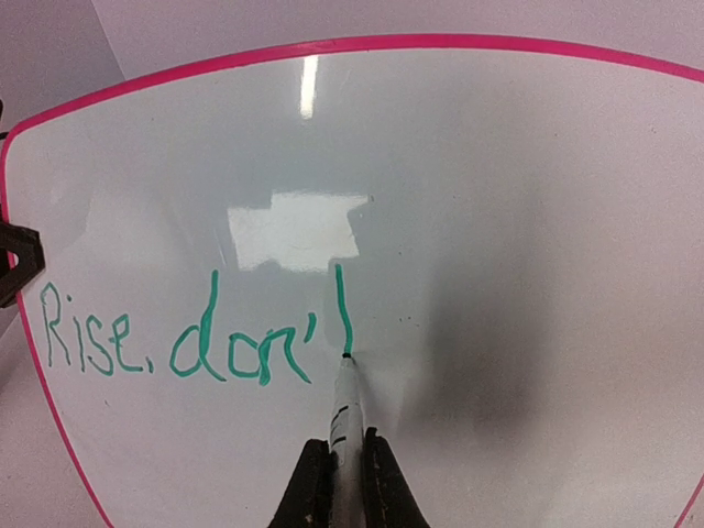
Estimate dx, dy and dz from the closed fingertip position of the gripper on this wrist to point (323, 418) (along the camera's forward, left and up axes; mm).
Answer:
(56, 10, -13)

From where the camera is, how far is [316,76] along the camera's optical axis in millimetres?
120

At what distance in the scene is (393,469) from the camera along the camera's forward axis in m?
0.076

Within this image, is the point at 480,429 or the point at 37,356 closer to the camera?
the point at 480,429

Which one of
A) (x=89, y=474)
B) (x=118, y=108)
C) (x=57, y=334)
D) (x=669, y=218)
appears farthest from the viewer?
(x=89, y=474)

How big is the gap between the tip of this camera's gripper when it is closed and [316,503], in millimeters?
32

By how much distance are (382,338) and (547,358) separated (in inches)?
2.62

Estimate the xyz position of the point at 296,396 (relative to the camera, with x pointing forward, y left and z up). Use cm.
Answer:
(15.0, 1.9, -5.4)

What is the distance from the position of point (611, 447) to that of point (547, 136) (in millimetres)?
145

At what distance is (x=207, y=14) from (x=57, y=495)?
0.717 meters

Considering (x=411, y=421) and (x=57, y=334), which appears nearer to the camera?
(x=411, y=421)

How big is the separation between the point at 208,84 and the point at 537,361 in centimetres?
16.5

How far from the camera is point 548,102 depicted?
11.1 cm

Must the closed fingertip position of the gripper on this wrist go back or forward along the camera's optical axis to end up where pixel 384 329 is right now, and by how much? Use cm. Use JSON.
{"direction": "forward", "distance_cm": 4.4}

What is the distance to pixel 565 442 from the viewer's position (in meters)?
0.139

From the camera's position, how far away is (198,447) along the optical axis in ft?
0.546

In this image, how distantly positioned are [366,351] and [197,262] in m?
0.075

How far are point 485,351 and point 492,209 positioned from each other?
5.3cm

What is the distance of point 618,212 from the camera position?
4.55 inches

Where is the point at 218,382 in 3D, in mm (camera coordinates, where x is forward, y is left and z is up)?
(154, 54, -51)

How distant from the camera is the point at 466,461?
0.147 m

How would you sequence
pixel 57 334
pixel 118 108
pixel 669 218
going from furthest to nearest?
pixel 57 334 → pixel 118 108 → pixel 669 218

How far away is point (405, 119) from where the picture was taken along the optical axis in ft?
0.394

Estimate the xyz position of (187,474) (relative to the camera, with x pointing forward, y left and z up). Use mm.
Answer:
(173, 84, -113)

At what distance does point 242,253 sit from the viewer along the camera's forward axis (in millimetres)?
139

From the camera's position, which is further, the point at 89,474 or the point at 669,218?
the point at 89,474

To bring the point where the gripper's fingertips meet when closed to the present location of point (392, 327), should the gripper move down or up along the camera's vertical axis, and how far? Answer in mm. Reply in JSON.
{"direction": "up", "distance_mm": 29}
